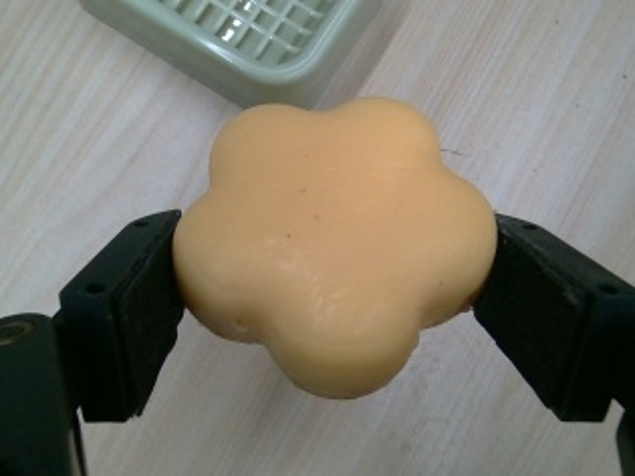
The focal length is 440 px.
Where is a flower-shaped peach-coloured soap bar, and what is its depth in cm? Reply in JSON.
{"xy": [335, 232], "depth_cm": 7.9}
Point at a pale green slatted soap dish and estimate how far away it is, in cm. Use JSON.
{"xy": [263, 49], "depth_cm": 16.8}
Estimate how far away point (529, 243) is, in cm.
8.3
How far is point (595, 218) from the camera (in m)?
0.18
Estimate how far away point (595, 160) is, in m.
0.18
